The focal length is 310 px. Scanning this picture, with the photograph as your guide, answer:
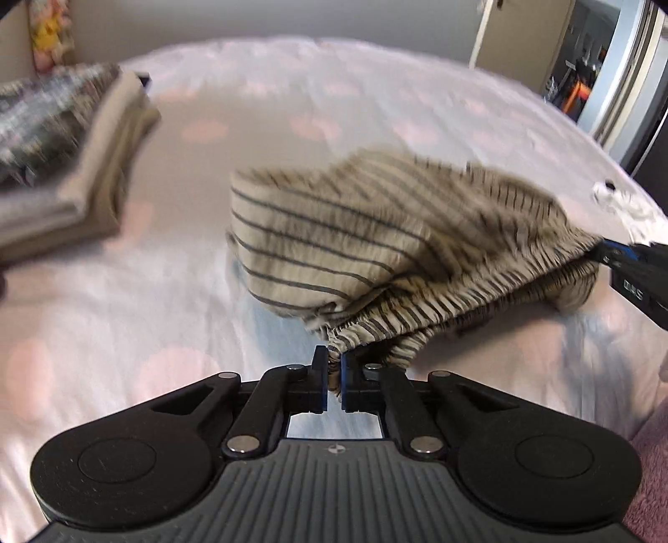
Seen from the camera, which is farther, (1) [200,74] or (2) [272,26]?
(2) [272,26]

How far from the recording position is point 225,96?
1.426ft

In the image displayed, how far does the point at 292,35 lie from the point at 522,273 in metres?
1.767

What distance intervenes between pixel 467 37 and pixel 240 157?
72.27 inches

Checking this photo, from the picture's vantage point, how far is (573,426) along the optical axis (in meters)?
0.053

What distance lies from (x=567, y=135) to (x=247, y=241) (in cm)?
92.6

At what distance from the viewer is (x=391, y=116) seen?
1.478 feet

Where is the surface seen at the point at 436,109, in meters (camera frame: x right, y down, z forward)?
(0.191, -0.318, 0.502)

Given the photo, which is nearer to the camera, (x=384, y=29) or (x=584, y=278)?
(x=584, y=278)

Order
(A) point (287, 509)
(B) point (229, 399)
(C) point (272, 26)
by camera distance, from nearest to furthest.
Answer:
(A) point (287, 509)
(B) point (229, 399)
(C) point (272, 26)

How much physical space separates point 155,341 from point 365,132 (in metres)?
0.367

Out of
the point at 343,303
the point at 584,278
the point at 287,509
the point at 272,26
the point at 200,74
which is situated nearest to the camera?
the point at 287,509

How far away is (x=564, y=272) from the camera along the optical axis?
17.4cm

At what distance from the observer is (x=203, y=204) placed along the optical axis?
0.279m

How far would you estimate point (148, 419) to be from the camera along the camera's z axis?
0.060 metres

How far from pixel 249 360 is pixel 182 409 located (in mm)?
127

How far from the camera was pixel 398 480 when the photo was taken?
0.049 meters

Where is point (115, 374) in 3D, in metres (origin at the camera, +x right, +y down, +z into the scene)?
(-0.158, 0.069, 0.174)

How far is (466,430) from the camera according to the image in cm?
6.3

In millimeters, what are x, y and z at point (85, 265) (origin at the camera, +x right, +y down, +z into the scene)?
(-232, -11, 219)

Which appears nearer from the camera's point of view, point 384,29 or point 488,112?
point 488,112

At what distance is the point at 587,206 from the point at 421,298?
482mm

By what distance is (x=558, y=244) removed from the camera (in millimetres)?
174
